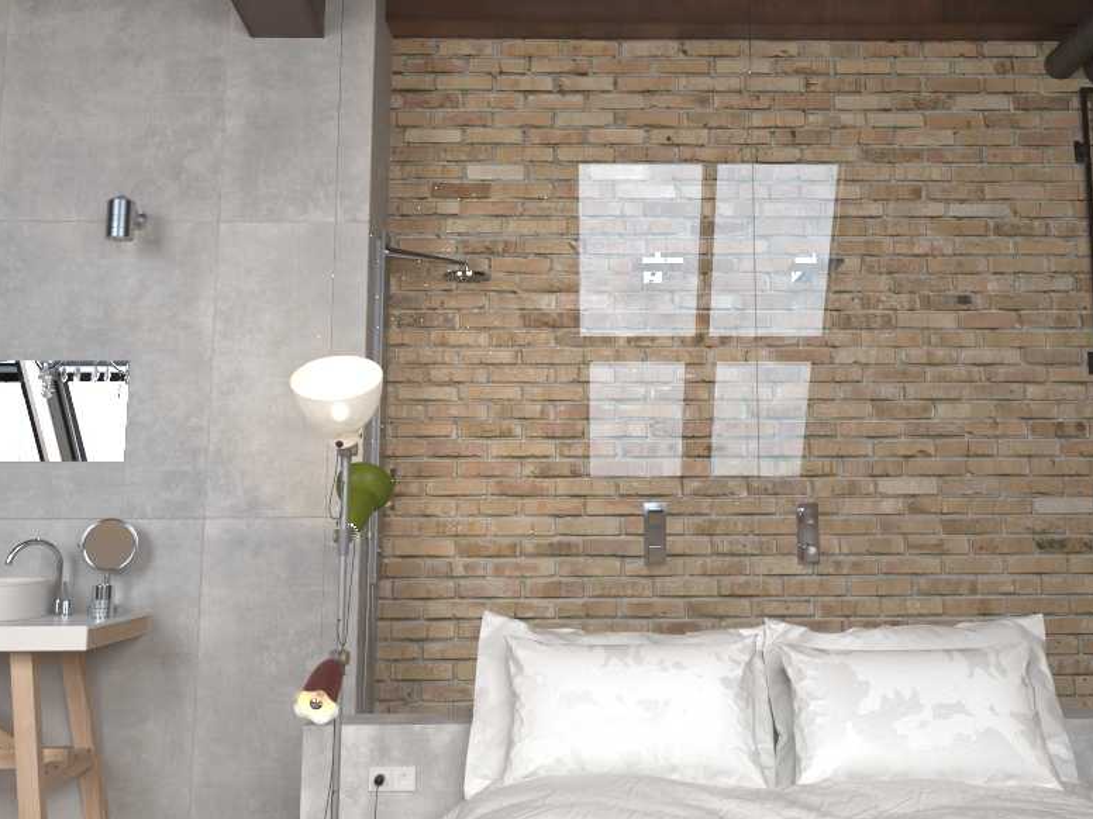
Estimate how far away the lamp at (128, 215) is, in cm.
470.9
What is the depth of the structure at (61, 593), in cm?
447.4
